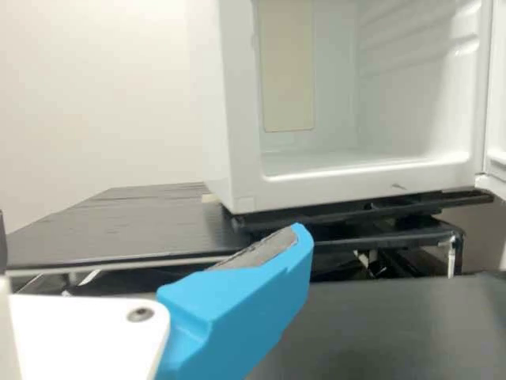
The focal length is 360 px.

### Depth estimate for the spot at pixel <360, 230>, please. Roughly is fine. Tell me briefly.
Roughly 414 millimetres.

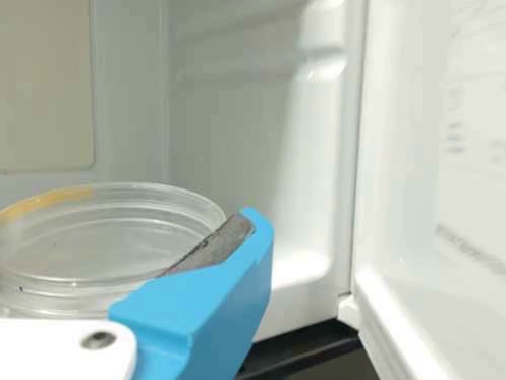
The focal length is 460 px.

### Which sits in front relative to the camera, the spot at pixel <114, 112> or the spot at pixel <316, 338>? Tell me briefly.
Closer: the spot at pixel <316, 338>

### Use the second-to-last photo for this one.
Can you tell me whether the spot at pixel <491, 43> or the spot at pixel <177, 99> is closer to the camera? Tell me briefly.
Looks like the spot at pixel <491, 43>.

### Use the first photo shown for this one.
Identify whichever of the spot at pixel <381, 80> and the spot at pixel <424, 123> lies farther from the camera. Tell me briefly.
The spot at pixel <381, 80> lies farther out.

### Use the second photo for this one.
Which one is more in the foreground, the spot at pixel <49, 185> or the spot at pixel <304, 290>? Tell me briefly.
The spot at pixel <304, 290> is in front.

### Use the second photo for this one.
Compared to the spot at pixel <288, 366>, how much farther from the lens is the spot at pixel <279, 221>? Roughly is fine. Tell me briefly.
Something like 73 millimetres.

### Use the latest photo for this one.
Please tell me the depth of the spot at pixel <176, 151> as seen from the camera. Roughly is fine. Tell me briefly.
Estimated at 520 millimetres.

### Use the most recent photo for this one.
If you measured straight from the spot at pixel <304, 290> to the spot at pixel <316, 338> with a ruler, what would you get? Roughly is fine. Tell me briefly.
Close to 32 millimetres.

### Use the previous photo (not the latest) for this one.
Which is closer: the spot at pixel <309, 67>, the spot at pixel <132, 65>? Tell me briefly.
The spot at pixel <309, 67>, I think.

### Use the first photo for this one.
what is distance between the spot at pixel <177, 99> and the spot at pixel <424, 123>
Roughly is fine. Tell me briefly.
approx 540 millimetres

